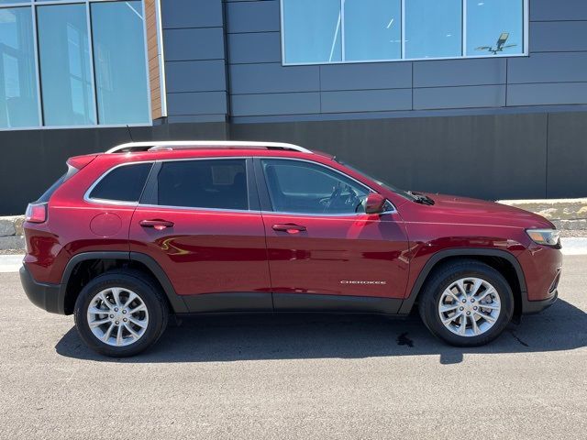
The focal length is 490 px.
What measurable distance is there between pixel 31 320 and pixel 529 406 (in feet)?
15.7

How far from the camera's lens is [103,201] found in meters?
4.16

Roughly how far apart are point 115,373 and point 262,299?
131cm

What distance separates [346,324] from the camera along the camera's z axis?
15.9 feet

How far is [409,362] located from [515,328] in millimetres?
1358

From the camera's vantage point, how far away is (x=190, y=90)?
10.8 meters

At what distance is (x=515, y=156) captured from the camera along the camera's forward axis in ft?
37.1

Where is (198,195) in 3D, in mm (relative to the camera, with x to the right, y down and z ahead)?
(-815, -209, 4215)

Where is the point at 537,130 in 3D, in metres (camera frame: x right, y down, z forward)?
(5.58, -2.05, 11.24)

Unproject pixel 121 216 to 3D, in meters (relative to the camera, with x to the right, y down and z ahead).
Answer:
(-1.43, -0.03, 4.09)

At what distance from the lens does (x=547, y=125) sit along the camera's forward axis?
11234mm

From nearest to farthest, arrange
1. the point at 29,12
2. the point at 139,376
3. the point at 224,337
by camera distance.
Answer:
the point at 139,376 → the point at 224,337 → the point at 29,12

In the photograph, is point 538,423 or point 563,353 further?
point 563,353

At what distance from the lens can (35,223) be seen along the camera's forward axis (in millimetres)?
4156

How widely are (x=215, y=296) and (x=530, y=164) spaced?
9.64 m

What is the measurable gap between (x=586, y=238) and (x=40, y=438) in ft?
29.5

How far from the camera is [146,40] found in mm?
11383

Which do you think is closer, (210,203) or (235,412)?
(235,412)

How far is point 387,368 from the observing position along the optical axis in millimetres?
3881

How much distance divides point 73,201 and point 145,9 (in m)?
8.56

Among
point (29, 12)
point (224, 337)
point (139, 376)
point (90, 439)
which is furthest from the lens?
point (29, 12)

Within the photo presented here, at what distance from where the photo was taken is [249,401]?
341 centimetres

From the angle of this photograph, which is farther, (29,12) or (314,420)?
(29,12)
